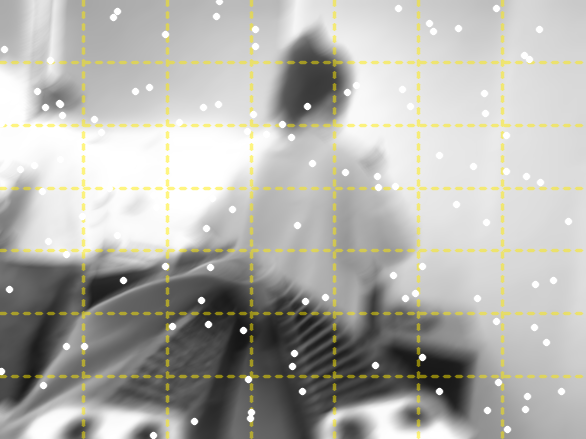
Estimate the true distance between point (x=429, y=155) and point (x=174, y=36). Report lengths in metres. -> 1.71
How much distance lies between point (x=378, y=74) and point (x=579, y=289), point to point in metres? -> 1.27
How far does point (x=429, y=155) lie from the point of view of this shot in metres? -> 1.97
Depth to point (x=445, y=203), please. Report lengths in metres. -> 1.93
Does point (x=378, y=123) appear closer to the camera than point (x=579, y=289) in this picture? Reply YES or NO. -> NO
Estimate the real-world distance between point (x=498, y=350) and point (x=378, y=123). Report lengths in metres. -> 1.15
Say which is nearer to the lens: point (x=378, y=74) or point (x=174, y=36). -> point (x=378, y=74)
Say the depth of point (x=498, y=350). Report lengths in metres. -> 1.77
